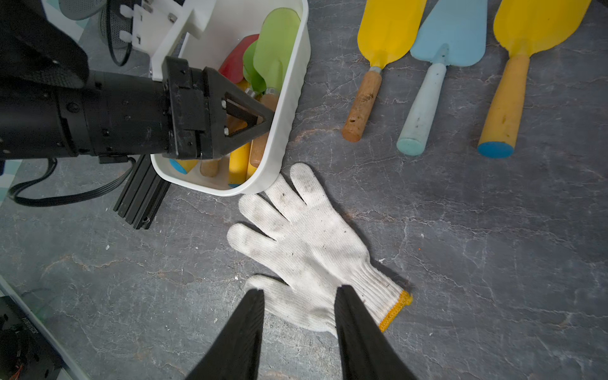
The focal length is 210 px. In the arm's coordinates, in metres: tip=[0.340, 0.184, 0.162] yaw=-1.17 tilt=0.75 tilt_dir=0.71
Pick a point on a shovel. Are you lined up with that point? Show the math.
Shovel: pixel (533, 25)
Spot straight below the gripper: (335, 267)
Offset right in the picture ≈ 0.211 m
Offset up in the picture ≈ 0.229 m
Picture right, in the arm's axes = (cos(yaw), sin(yaw)) = (cos(-1.17), sin(-1.17)) = (0.390, -0.921)
Picture up, in the arm's axes = (-sin(yaw), cos(yaw)) = (0.921, 0.390)
Move = offset right × picture right + offset up × picture up = 0.211 × (0.390, -0.921) + 0.229 × (0.921, 0.390) = (0.293, -0.105) m
Target = tip + move = (0.340, 0.184) + (0.293, -0.105) = (0.633, 0.079) m
Distance to move = √(0.293² + (-0.105)²) = 0.311 m
Lined up (within 0.02 m)? 0.311 ≥ 0.02, so no
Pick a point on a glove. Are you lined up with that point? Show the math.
Glove: pixel (311, 248)
Spot straight below the gripper: (335, 267)
Offset right in the picture ≈ -0.027 m
Offset up in the picture ≈ 0.018 m
Picture right, in the arm's axes = (cos(yaw), sin(yaw)) = (cos(-1.17), sin(-1.17)) = (0.390, -0.921)
Picture up, in the arm's axes = (-sin(yaw), cos(yaw)) = (0.921, 0.390)
Move = offset right × picture right + offset up × picture up = -0.027 × (0.390, -0.921) + 0.018 × (0.921, 0.390) = (0.006, 0.032) m
Target = tip + move = (0.340, 0.184) + (0.006, 0.032) = (0.346, 0.216) m
Distance to move = √(0.006² + 0.032²) = 0.033 m
Lined up (within 0.02 m)? 0.033 ≥ 0.02, so no
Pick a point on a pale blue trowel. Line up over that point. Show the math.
Pale blue trowel: pixel (450, 40)
Spot straight below the gripper: (335, 267)
Offset right in the picture ≈ 0.138 m
Offset up in the picture ≈ 0.234 m
Picture right, in the arm's axes = (cos(yaw), sin(yaw)) = (cos(-1.17), sin(-1.17)) = (0.390, -0.921)
Picture up, in the arm's axes = (-sin(yaw), cos(yaw)) = (0.921, 0.390)
Move = offset right × picture right + offset up × picture up = 0.138 × (0.390, -0.921) + 0.234 × (0.921, 0.390) = (0.269, -0.036) m
Target = tip + move = (0.340, 0.184) + (0.269, -0.036) = (0.609, 0.148) m
Distance to move = √(0.269² + (-0.036)²) = 0.271 m
Lined up before moving (within 0.02 m)? 0.271 ≥ 0.02, so no
